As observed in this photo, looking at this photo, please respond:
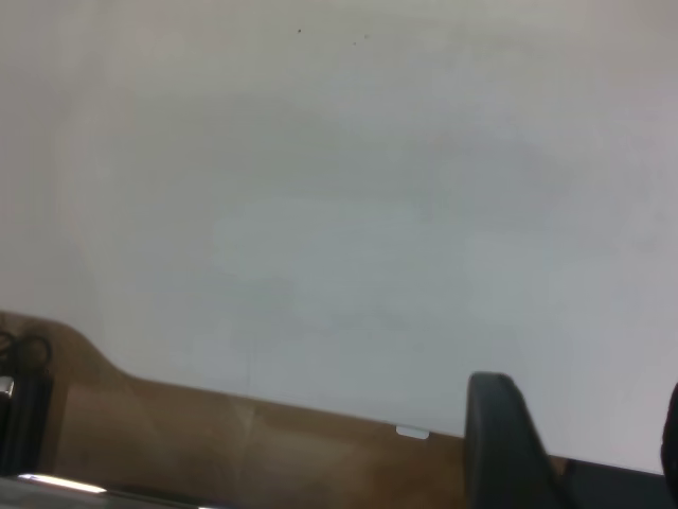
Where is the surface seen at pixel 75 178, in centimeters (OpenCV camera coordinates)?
(-16.9, -5.4, 42.7)

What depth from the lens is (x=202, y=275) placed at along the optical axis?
41.2 centimetres

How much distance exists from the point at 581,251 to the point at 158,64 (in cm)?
31.0

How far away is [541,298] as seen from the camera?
0.410 metres

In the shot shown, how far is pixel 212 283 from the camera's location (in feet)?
1.347

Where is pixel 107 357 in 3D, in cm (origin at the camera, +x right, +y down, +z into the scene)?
(-13.9, 6.0, 39.9)

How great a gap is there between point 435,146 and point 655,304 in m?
0.171

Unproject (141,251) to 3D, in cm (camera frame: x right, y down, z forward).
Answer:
(-12.3, -0.5, 41.5)

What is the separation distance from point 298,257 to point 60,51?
0.221 meters

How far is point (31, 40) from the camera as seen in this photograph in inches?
17.80

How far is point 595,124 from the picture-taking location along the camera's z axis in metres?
0.439

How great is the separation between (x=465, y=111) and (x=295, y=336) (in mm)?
192

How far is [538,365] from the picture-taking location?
0.400 metres

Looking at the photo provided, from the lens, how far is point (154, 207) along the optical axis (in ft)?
1.388

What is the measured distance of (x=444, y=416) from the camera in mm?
392

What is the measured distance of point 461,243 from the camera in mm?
418

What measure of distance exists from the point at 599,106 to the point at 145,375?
0.347 meters

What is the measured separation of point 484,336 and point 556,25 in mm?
227
